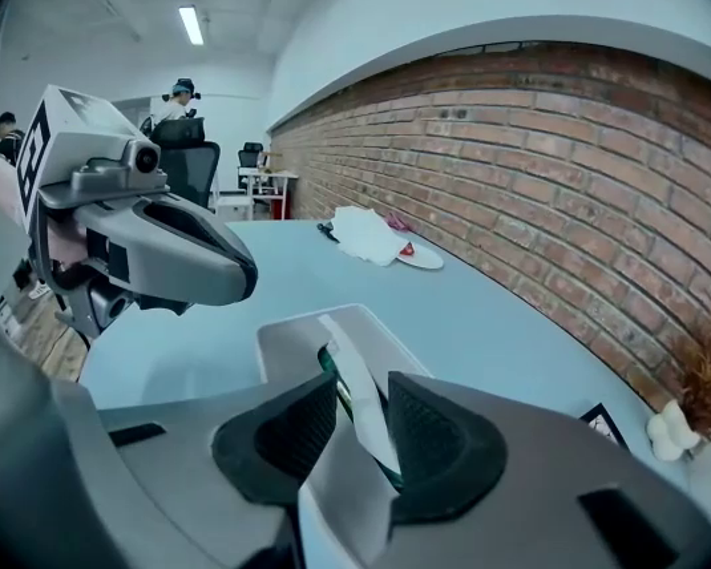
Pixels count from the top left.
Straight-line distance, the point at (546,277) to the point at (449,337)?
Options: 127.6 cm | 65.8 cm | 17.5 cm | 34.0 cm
34.0 cm

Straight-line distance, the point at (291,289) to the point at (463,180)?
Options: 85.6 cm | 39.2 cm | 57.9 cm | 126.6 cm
57.9 cm

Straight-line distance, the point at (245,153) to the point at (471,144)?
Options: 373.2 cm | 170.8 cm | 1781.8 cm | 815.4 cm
373.2 cm

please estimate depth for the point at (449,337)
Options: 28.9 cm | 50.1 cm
28.9 cm

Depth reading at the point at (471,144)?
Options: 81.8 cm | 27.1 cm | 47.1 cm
47.1 cm

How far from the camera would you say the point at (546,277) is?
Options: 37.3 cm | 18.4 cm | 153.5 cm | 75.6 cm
37.3 cm

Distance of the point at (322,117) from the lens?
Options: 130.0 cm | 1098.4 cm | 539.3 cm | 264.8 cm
130.0 cm

